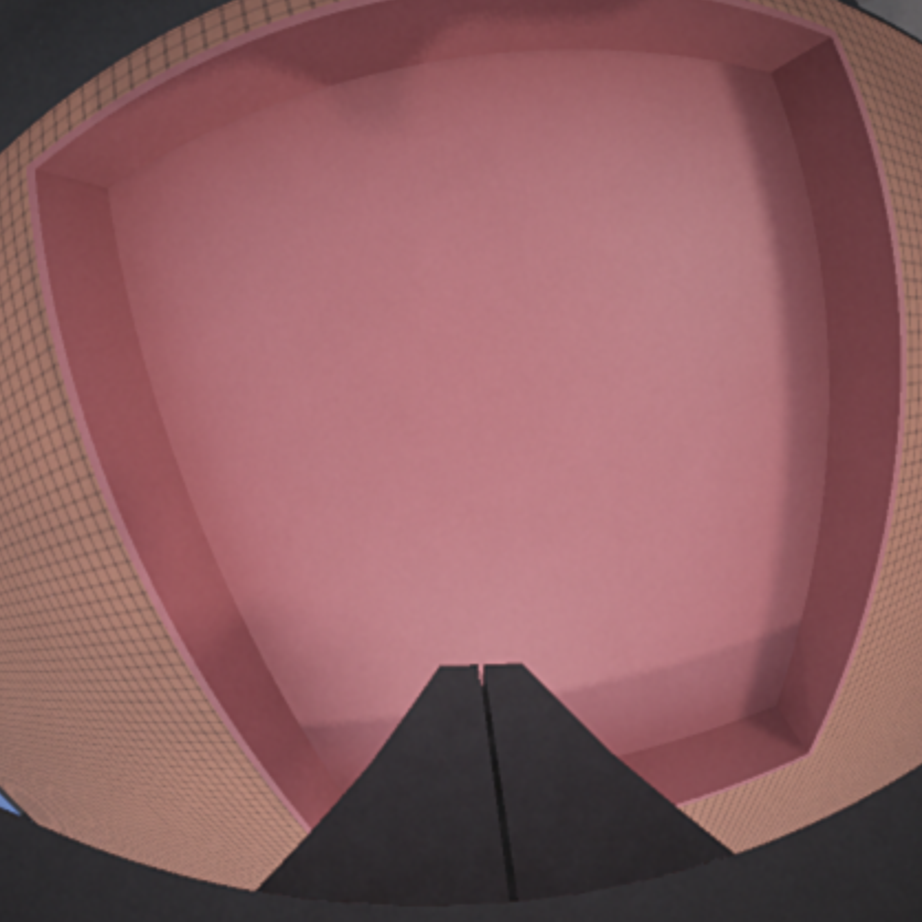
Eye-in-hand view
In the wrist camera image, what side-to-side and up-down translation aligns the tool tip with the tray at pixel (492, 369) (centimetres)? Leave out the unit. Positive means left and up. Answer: (-1, 5)
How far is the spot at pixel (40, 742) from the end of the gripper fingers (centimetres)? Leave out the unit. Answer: 39
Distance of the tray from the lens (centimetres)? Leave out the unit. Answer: 14
